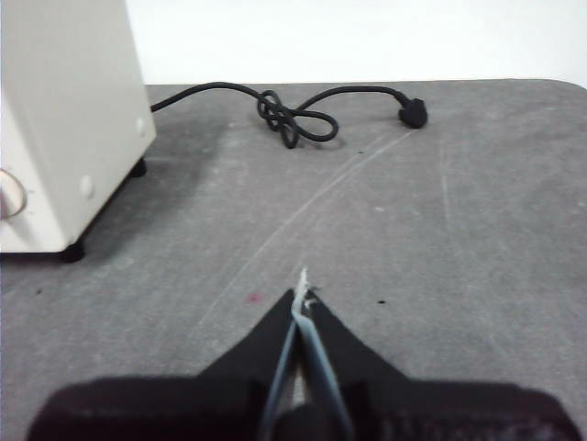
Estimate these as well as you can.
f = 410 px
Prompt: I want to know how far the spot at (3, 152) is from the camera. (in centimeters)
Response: 25 centimeters

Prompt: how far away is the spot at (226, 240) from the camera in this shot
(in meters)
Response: 0.35 meters

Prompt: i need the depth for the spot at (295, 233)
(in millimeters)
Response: 354 millimeters

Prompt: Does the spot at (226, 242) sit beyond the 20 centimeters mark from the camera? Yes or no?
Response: yes

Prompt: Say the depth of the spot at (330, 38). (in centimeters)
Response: 69 centimeters

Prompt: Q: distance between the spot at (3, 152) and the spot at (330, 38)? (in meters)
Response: 0.56 meters

